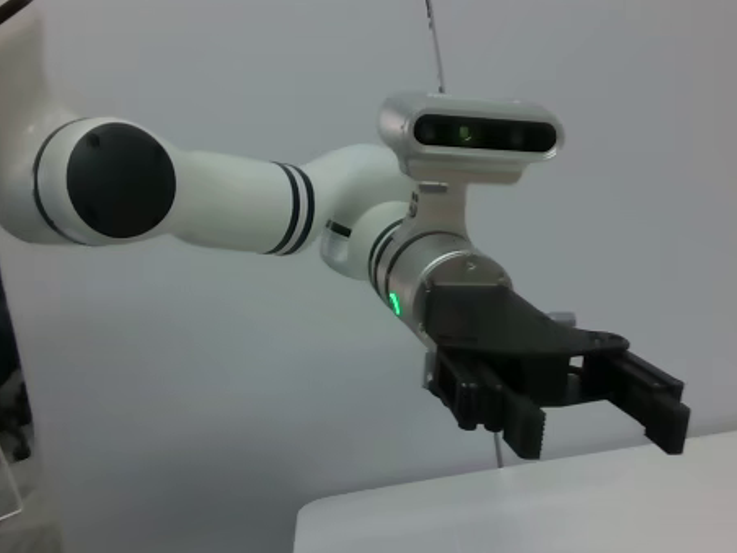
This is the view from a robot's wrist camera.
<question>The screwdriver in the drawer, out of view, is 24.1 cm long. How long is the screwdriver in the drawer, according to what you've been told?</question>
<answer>The screwdriver is 24.1 cm long.</answer>
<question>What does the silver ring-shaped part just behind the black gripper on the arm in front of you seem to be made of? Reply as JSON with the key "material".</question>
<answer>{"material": "metal"}</answer>
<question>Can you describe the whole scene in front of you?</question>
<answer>I see a white robot arm reaching in from the left, with a black two-fingered gripper at its end and a camera mounted above it. A small green light glows near the wrist. Behind it is a plain pale wall, and a white surface with nothing visible on it is at the lower right.</answer>
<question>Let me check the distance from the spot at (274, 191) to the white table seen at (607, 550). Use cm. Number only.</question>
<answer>36</answer>
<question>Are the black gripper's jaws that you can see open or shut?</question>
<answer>Open</answer>
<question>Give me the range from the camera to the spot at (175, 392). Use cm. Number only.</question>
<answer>88</answer>
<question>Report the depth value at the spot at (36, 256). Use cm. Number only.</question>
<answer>86</answer>
